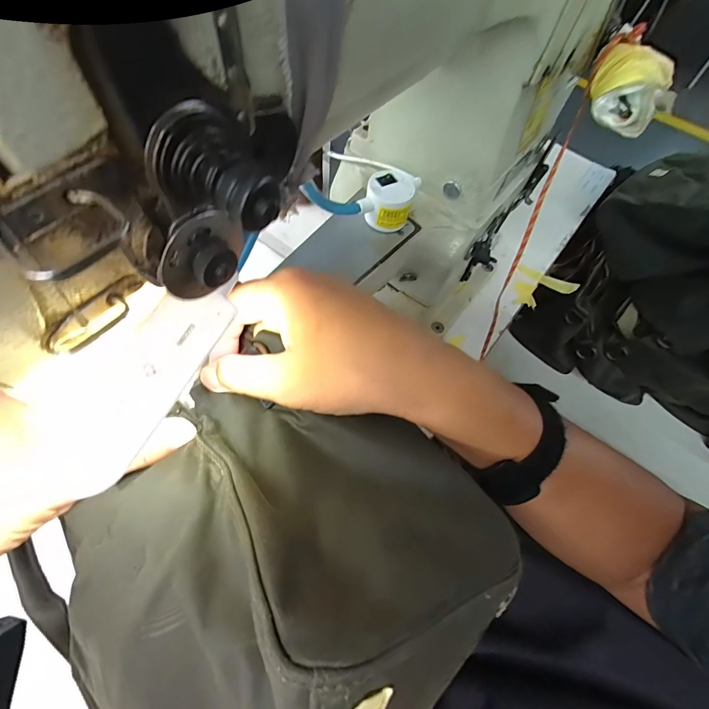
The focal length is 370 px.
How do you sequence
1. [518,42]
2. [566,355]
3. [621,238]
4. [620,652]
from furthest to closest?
[566,355], [621,238], [620,652], [518,42]

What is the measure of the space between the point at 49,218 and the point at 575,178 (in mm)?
693

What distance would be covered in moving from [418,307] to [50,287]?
33.8 centimetres

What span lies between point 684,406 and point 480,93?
2.016 ft

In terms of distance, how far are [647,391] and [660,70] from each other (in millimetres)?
584

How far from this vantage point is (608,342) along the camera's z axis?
22.19 inches

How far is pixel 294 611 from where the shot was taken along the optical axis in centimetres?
11.6

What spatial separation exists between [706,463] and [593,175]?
50.9 cm

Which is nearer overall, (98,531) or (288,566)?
(288,566)

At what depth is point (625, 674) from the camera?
1.151 ft

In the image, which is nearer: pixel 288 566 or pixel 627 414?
pixel 288 566

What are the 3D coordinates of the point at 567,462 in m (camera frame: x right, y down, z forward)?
(0.139, 0.071, 0.244)

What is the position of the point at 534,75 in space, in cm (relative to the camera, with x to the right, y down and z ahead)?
(10.5, -16.2, 21.6)

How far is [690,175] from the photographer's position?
1.678ft

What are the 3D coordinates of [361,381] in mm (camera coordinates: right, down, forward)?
(3, 13, 176)

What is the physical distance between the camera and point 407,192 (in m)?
0.281

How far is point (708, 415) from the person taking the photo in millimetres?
565

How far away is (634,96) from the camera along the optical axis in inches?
7.78

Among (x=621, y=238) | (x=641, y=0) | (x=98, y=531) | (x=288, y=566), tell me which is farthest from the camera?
(x=641, y=0)

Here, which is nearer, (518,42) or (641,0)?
(518,42)

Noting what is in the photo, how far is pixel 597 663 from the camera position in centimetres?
36.0

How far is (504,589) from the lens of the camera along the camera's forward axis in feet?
0.477

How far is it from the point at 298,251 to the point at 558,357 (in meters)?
0.525
